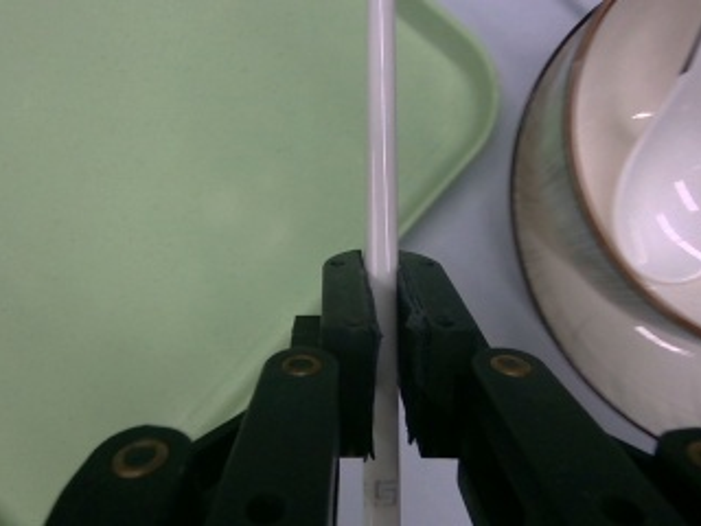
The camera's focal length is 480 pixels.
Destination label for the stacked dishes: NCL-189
Question: camera to the surface at (647, 117) distance pls
Tell me briefly.
Answer: 6.0 inches.

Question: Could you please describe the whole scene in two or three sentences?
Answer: A dark gripper holds a long, thin white stick upright in the middle of the view. A large pale green tray with rounded corners lies on the left, on a light-coloured surface. On the right, there are stacked pale dishes with dark and brown rims, and a white spoon rests in the top one.

Question: If you measured straight from the white spoon located at (691, 207) to the surface at (285, 207) with a ruler, what would you get? Tell me briefly.
Answer: roughly 5.6 inches

Question: Would you say the white spoon located at (691, 207) lies more than 15 inches from where the camera is?
Answer: no

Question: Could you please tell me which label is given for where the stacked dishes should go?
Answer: NCL-189

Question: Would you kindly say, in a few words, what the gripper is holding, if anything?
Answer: A long, thin white stick

Question: Range to the surface at (285, 207)? Tell me briefly.
Answer: Estimated at 7.4 inches.

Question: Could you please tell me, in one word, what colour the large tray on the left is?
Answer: Green

